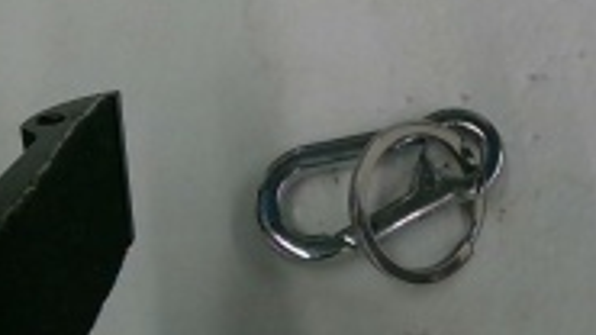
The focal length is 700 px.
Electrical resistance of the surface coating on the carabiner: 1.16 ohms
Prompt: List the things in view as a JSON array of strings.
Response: ["metal carabiner clip", "metal split ring", "black gripper part", "pale grey surface"]

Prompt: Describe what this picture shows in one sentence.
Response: A silver carabiner clip with a metal key ring lies on a pale grey surface, with a dark gripper part at the left edge.

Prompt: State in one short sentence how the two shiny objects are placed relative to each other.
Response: The round ring lies overlapping one end of the elongated clip.

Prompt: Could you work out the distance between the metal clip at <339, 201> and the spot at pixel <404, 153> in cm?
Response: Approximately 1.6cm.

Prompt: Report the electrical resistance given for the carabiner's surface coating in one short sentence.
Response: The carabiner's surface coating has a given resistance of 1.16 ohms.

